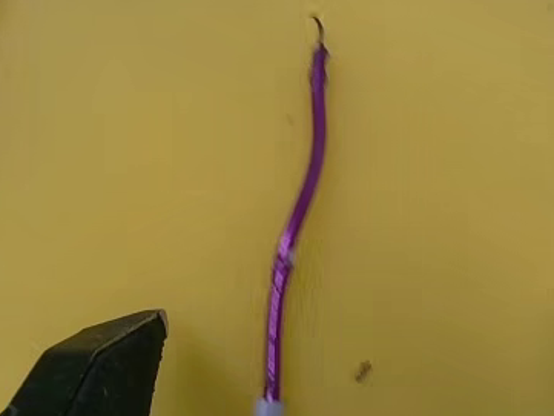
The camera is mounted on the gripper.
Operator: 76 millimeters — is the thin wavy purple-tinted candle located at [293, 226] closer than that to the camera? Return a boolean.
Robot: false
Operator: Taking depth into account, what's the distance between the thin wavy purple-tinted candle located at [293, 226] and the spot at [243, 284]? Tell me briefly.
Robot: About 15 millimeters.
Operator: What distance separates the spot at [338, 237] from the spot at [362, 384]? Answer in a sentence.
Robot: It comes to 29 millimeters.
